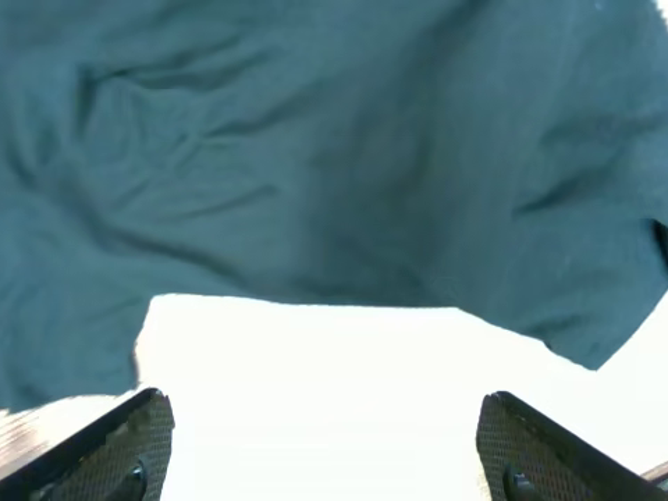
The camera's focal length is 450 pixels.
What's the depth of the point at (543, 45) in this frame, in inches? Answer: 11.8 in
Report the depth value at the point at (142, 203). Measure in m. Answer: 0.323 m
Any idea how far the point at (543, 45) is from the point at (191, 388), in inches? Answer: 14.1 in
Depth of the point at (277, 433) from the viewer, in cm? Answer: 36.5 cm
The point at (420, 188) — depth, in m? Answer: 0.321 m
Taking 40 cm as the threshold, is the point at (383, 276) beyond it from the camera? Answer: no
